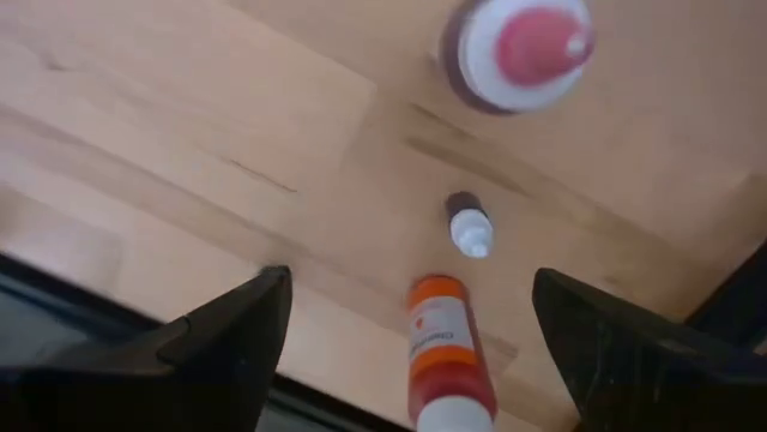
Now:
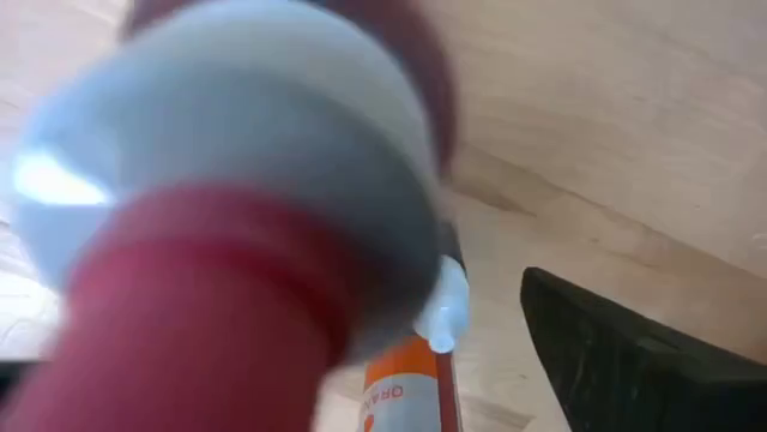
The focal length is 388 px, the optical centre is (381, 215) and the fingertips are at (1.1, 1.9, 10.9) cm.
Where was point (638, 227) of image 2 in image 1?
[592, 206]
